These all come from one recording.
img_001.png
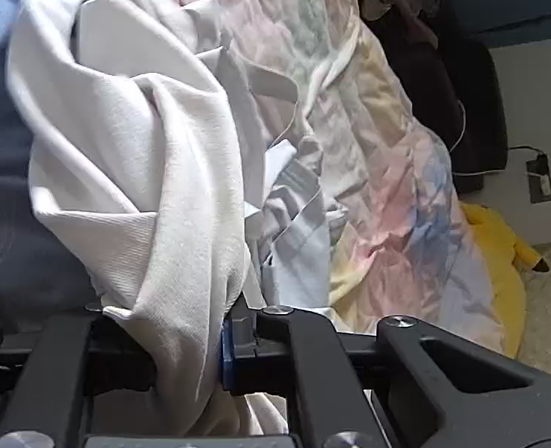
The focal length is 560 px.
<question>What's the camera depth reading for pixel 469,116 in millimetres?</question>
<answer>1892mm.</answer>
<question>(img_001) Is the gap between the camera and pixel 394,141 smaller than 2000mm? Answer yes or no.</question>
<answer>Yes.</answer>
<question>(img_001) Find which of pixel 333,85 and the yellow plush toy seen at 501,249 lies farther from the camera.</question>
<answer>The yellow plush toy seen at 501,249.</answer>
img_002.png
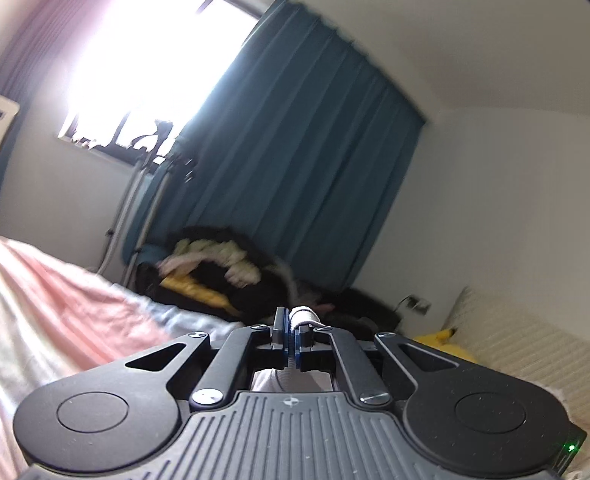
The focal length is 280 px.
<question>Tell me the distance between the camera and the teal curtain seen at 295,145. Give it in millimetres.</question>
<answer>1759mm.</answer>
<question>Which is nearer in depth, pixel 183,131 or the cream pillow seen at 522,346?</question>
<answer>The cream pillow seen at 522,346.</answer>
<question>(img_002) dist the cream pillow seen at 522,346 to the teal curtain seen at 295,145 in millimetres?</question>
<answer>1780mm.</answer>
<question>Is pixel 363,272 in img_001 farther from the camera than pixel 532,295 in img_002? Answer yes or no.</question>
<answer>No.</answer>
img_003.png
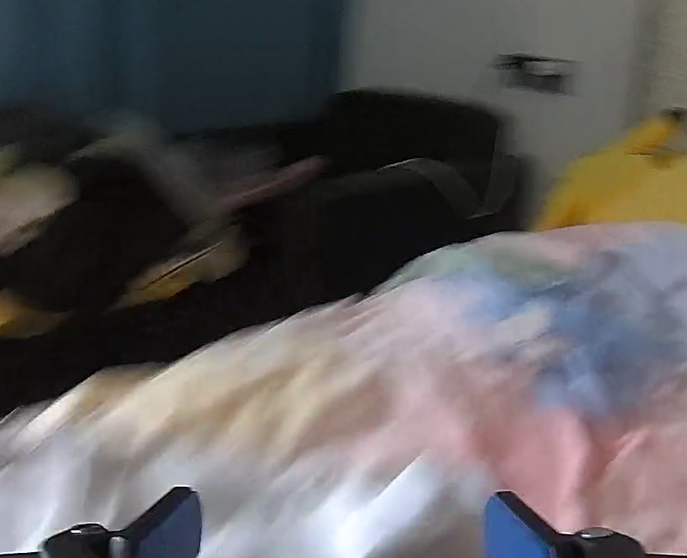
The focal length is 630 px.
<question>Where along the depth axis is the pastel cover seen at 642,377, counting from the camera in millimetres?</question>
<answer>476mm.</answer>
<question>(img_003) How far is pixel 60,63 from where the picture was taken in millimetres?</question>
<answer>1265mm.</answer>
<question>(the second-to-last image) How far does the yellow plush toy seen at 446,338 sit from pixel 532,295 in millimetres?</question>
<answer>607mm.</answer>
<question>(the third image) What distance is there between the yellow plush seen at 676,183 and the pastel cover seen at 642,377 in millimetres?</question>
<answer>431mm.</answer>
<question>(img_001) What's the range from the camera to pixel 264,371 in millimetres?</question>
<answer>101mm.</answer>
